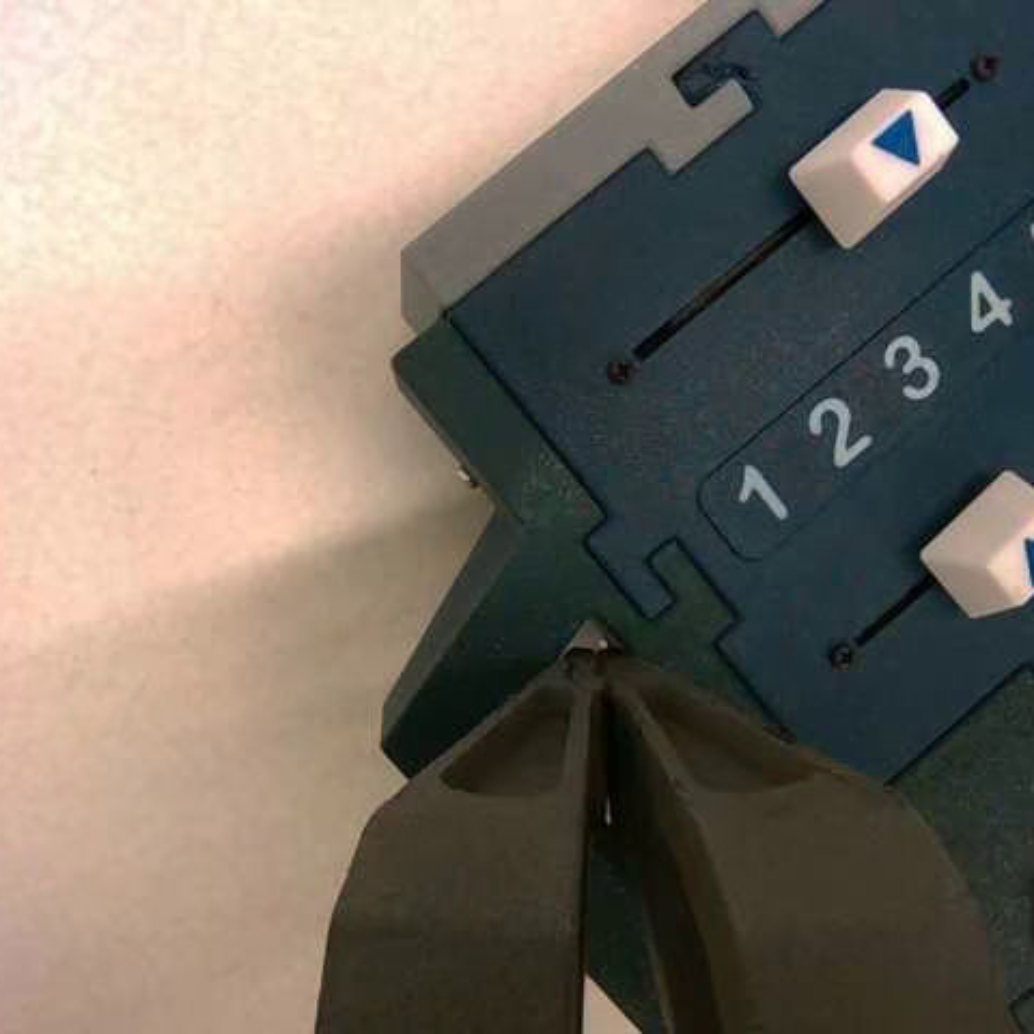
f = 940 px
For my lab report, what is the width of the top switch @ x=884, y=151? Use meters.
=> 0.013 meters.
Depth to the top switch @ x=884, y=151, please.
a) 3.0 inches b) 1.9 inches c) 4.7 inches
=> c)
